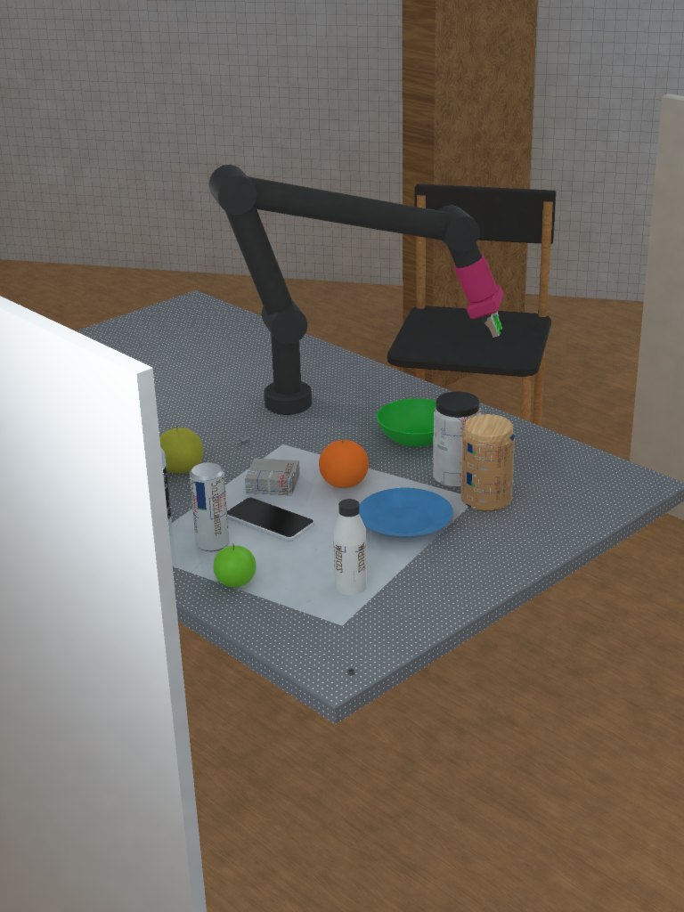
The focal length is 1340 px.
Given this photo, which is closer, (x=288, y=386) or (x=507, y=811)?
(x=288, y=386)

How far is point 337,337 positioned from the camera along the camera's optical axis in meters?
5.165

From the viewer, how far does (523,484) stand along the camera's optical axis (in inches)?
88.88

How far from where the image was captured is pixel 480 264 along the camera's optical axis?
2528 millimetres

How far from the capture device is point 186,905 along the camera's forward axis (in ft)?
5.479

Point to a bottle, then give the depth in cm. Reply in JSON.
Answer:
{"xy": [350, 549], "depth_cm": 193.8}

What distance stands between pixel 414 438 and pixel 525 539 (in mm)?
327

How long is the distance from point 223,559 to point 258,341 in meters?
0.938

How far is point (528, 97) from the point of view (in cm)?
454.1

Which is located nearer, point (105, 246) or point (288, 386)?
point (288, 386)

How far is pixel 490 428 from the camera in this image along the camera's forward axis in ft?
6.991

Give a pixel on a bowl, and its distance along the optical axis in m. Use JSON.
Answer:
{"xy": [408, 421], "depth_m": 2.448}

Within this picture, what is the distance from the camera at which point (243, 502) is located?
2.207 metres

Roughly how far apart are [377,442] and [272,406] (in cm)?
22.9

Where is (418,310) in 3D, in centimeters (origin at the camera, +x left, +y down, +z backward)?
(-23.7, -45.4, -416.5)

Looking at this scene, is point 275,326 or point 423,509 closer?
point 423,509

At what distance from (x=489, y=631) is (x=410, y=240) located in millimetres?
1609

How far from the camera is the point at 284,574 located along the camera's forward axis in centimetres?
202.8

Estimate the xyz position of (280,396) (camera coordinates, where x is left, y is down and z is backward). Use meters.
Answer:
(0.116, -0.111, -2.500)
